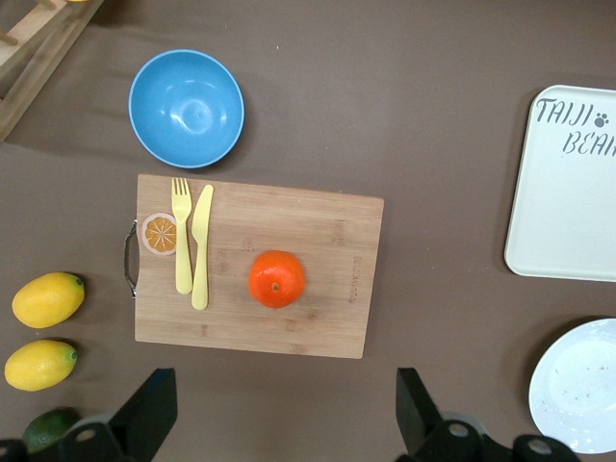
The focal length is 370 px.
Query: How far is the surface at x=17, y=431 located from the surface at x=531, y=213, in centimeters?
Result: 82.9 cm.
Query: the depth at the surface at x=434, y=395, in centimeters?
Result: 57.8 cm.
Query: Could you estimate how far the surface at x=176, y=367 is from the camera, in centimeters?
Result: 55.4 cm.
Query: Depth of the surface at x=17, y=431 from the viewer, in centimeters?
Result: 56.4 cm.
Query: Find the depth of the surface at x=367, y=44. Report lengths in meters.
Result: 0.481 m.
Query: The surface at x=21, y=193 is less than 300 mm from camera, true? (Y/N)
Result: N.
